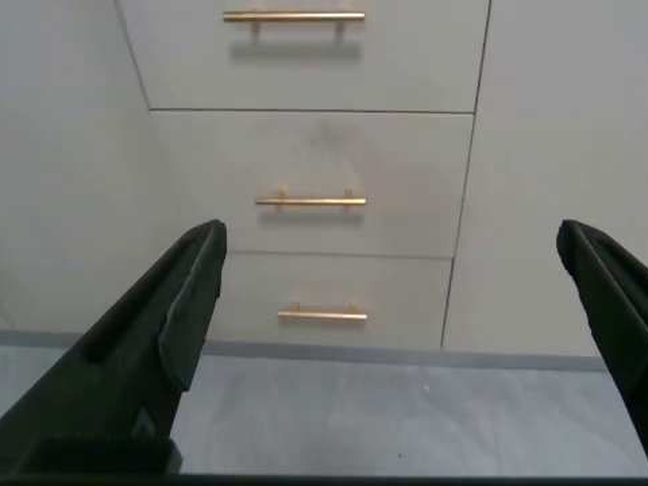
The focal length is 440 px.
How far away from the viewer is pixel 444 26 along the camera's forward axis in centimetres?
43.4

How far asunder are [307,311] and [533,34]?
542 mm

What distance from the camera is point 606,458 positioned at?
2.335 feet

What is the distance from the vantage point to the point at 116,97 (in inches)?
20.88

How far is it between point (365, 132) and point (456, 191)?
0.14 metres

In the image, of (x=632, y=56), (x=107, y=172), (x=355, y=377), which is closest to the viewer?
(x=632, y=56)

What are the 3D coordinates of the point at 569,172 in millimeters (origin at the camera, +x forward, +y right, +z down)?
(522, 306, -89)

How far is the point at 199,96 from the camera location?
51.9 centimetres

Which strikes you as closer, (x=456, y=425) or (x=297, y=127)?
(x=297, y=127)

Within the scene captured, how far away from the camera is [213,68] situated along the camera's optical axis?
0.49 metres

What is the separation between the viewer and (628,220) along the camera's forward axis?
0.56 meters

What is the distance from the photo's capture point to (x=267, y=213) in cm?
62.1

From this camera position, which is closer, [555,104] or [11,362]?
[555,104]

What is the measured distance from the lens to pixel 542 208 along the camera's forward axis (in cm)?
56.2

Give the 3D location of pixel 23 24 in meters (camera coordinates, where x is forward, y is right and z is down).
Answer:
(0.489, -0.315, -0.230)

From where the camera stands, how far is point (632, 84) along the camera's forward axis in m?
0.45

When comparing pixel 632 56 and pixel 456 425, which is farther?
pixel 456 425

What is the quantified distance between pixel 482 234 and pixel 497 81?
0.714 feet

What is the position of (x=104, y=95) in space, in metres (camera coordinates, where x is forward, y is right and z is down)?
(0.530, -0.252, -0.171)

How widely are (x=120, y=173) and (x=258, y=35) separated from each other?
27.1cm

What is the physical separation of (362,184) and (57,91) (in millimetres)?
375

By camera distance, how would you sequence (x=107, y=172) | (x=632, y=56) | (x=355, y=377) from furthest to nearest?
1. (x=355, y=377)
2. (x=107, y=172)
3. (x=632, y=56)

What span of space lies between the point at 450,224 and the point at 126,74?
437 mm
